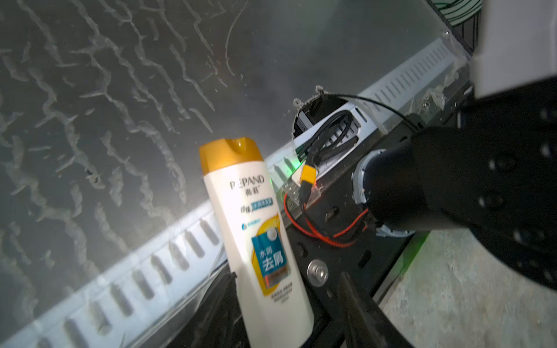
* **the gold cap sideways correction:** 1.4 in to the left
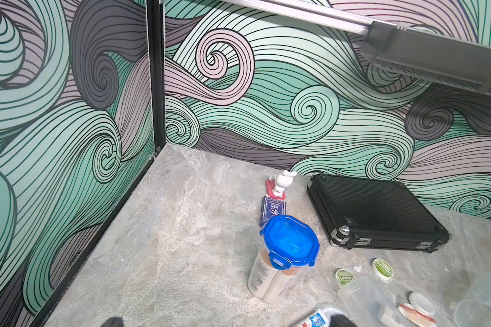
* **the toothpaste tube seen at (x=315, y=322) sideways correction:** 6.2 in to the right
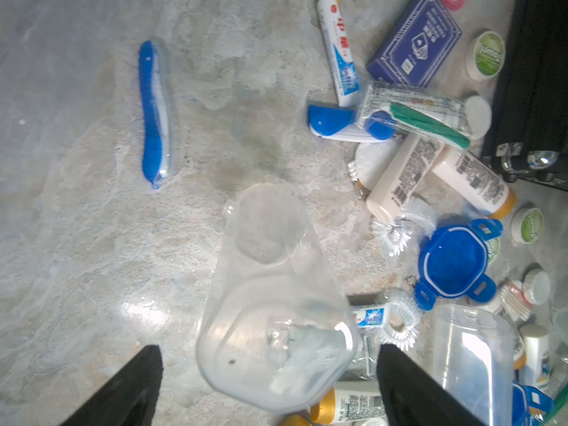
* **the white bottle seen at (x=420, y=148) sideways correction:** 6.2 in to the right
